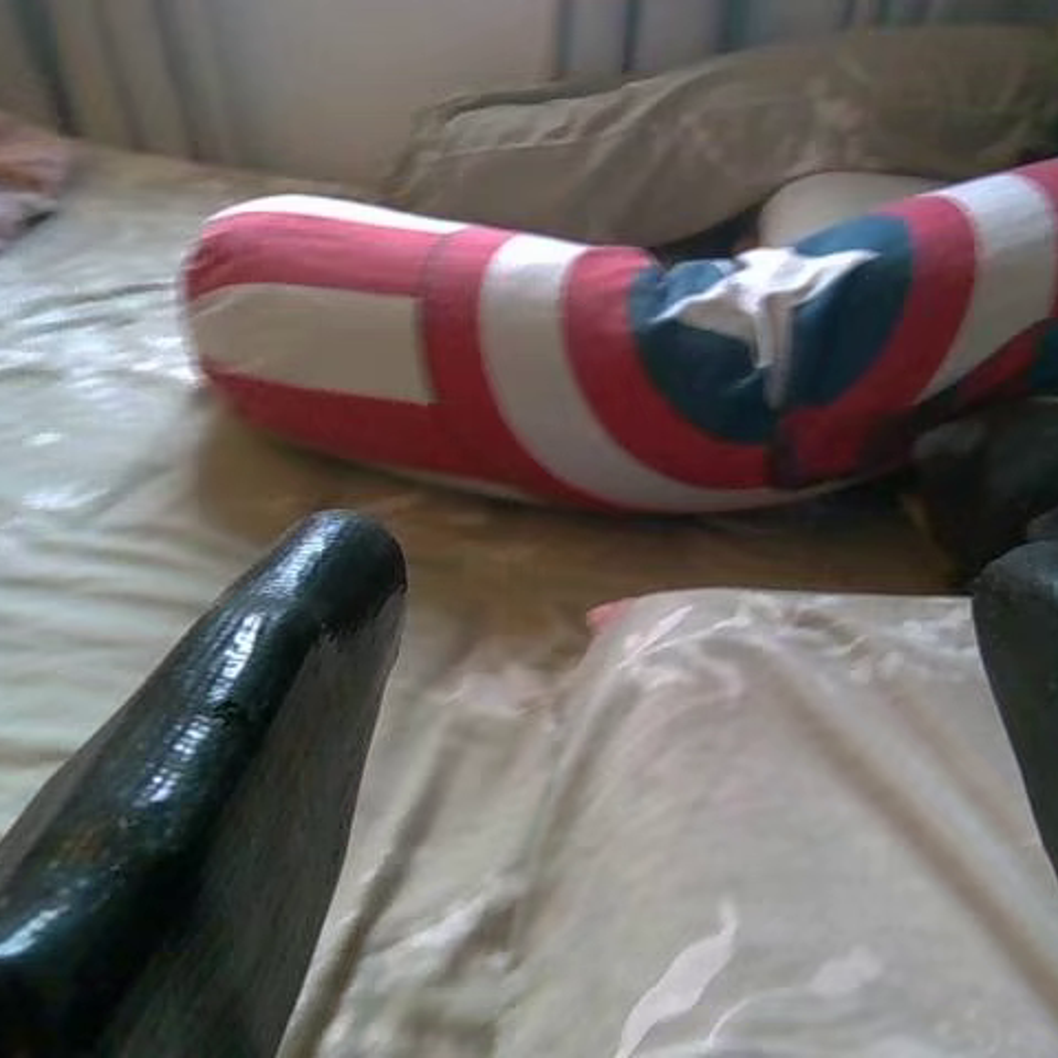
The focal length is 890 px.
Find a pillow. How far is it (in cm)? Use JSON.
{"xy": [638, 164], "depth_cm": 113.1}
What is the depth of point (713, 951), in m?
0.352
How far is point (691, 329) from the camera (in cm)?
63.2
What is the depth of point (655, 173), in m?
1.133
